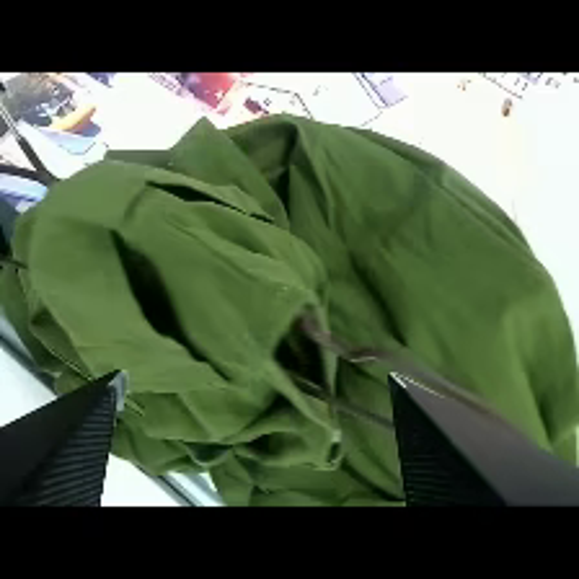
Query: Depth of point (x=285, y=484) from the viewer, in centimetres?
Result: 48.6
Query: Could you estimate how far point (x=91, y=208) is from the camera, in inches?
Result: 13.3
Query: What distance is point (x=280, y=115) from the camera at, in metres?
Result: 0.513
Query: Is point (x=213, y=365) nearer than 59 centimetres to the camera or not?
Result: yep
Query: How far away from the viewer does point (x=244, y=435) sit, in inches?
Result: 14.8
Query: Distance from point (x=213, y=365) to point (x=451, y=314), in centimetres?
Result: 18.3
